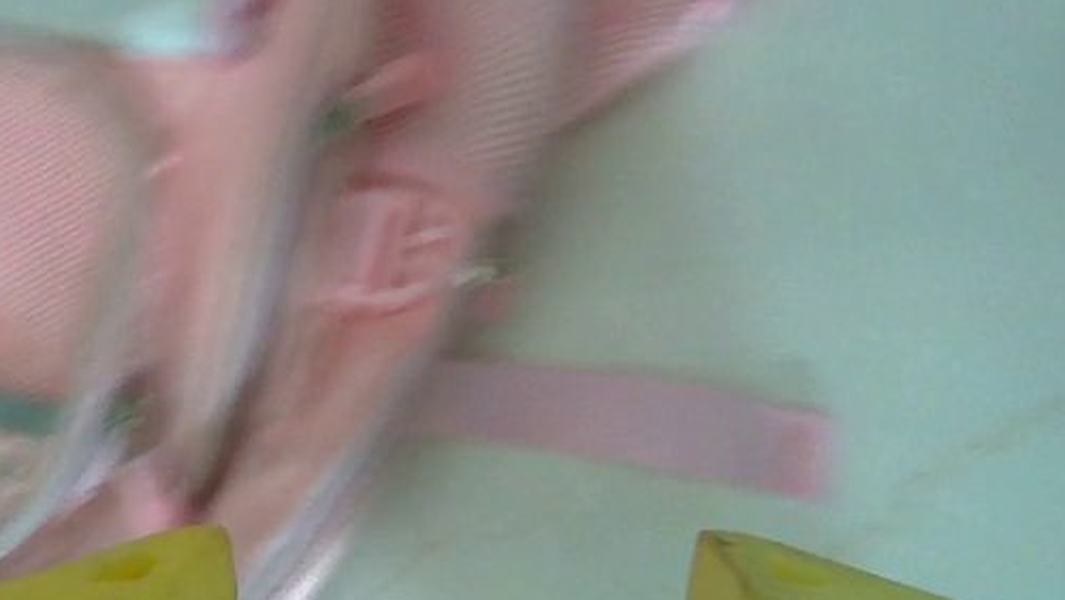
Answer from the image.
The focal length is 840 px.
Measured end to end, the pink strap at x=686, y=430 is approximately 12.1 cm.
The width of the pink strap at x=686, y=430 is 2.6 cm.
